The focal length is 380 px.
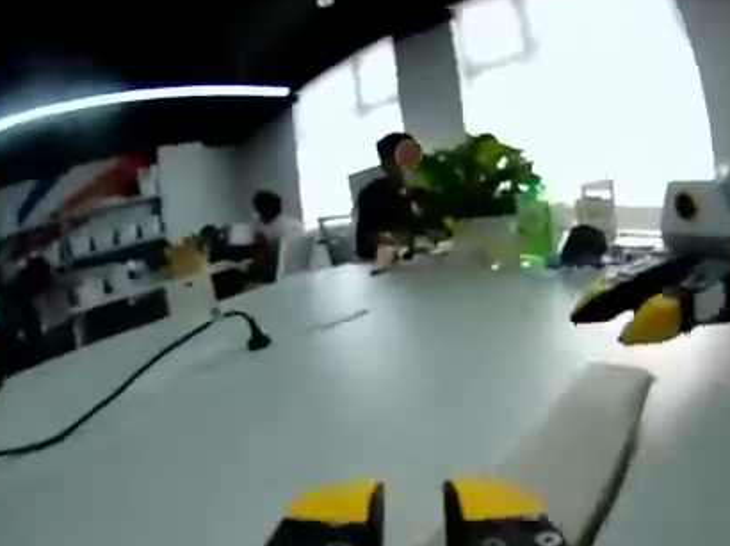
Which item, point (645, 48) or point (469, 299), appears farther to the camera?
point (645, 48)

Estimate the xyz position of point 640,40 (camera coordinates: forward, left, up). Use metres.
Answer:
(1.569, -1.670, 1.622)

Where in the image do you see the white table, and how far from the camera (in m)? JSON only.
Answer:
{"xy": [175, 465], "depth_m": 0.243}

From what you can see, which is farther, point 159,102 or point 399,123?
point 159,102

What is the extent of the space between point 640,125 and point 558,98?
61.1 centimetres

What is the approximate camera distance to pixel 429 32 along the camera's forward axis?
9.092 feet

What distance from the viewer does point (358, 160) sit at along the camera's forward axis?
145.98 inches

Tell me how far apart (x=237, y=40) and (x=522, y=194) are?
11.675 ft

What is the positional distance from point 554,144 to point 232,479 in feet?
8.81

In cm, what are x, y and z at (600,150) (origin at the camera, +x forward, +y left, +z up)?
(201.6, -150.9, 87.0)

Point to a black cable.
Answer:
(104, 402)

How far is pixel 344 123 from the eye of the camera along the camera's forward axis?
375.7 cm

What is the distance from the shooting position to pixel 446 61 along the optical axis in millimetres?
2730

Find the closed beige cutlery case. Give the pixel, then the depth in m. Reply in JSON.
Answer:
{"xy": [549, 472], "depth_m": 0.154}

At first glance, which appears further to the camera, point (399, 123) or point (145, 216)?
point (145, 216)

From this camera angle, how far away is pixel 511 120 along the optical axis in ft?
8.06

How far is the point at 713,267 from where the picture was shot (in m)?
0.19

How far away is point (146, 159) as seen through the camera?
4.35 metres

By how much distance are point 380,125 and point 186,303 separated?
233.2 centimetres

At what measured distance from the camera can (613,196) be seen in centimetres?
135.4
